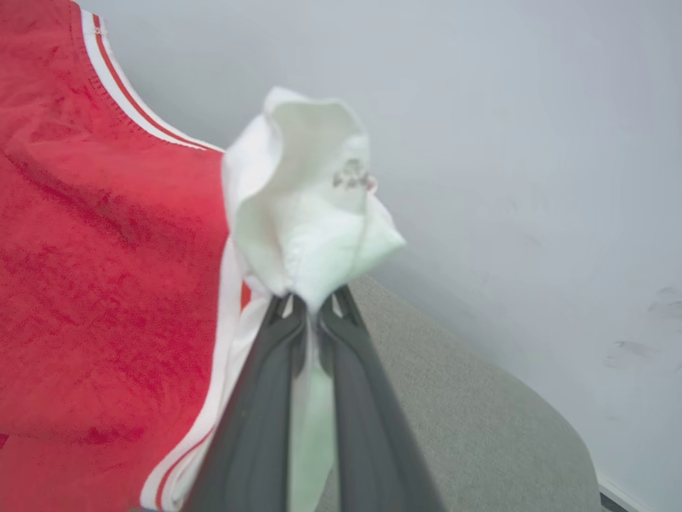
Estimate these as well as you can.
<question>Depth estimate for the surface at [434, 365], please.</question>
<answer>It's 14.2 inches away.</answer>
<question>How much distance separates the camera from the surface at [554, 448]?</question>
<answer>Around 14.3 inches.</answer>
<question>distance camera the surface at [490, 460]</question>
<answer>Maybe 12.9 inches.</answer>
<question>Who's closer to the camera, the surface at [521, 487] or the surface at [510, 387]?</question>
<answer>The surface at [521, 487].</answer>
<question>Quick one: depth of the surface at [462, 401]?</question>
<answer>13.8 inches from the camera.</answer>
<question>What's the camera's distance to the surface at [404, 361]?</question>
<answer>The camera is 13.7 inches from the surface at [404, 361].</answer>
